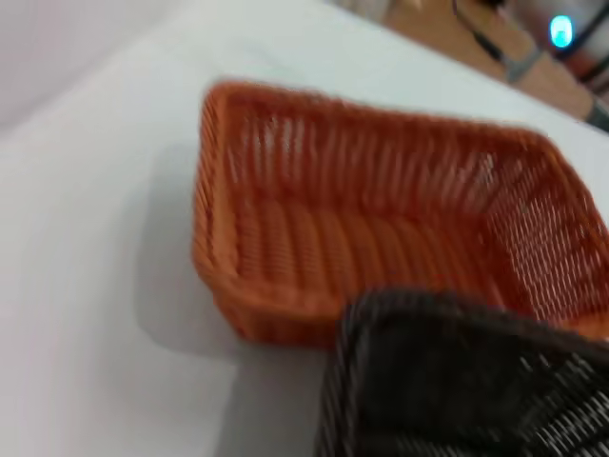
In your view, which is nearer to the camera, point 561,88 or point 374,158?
point 374,158

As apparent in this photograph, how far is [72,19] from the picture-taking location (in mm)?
595

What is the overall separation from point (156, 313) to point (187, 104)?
0.893 ft

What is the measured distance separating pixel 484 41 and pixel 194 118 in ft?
4.667

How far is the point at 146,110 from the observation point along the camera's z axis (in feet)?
1.998

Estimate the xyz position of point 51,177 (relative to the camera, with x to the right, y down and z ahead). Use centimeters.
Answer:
(-21.3, -4.6, 50.6)

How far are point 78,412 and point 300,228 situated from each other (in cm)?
25.4

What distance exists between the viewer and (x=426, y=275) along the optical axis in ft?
1.820

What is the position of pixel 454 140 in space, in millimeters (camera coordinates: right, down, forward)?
(152, -88, 565)

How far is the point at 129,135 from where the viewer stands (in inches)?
22.73

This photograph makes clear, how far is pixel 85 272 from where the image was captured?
0.457 metres

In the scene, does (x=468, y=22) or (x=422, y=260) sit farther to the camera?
(x=468, y=22)

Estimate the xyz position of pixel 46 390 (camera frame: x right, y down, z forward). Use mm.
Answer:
(-168, 107, 390)

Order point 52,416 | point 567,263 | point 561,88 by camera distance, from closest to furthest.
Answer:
point 52,416, point 567,263, point 561,88

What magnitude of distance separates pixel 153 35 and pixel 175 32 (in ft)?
0.096

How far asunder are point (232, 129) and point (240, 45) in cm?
25.0

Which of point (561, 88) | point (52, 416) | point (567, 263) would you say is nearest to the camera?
point (52, 416)

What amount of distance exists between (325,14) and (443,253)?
1.446 feet

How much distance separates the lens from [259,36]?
29.96 inches

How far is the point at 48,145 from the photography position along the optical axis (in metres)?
0.527

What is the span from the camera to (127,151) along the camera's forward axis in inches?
22.09

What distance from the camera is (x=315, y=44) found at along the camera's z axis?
785 mm

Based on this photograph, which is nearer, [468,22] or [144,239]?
[144,239]
